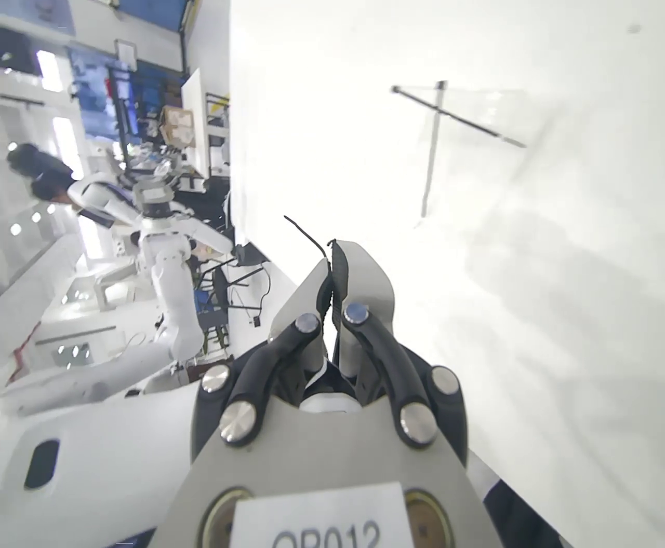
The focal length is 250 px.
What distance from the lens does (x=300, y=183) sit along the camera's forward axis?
0.398 meters

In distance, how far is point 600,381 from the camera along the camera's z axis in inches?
5.33

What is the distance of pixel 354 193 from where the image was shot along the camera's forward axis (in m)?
0.293

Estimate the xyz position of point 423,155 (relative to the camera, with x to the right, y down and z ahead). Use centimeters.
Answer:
(7.9, -9.6, 21.3)

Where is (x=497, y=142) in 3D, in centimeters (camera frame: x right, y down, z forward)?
(11.4, -8.4, 16.6)

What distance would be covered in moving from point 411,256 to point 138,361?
0.754 m

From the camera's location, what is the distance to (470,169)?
0.597 ft

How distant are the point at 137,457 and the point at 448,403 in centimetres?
51.0

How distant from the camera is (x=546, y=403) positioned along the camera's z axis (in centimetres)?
15.7

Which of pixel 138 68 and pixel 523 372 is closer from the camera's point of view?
pixel 523 372

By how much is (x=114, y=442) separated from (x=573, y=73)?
0.657 metres

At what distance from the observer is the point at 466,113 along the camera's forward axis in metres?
0.181

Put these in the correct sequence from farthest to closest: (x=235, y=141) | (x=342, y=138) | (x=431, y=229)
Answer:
(x=235, y=141) > (x=342, y=138) > (x=431, y=229)

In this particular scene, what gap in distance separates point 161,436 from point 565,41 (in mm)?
639

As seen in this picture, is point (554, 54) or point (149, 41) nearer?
point (554, 54)

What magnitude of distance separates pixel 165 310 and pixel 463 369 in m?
0.742

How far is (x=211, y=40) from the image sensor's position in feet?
9.294

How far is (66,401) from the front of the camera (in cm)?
47.6

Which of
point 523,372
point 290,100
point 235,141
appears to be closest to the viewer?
point 523,372

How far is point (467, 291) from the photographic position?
19.3cm

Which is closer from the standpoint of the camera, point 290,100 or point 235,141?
point 290,100

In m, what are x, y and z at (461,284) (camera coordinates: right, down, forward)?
(0.104, 0.019, 0.196)

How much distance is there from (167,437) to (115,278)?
5479 mm
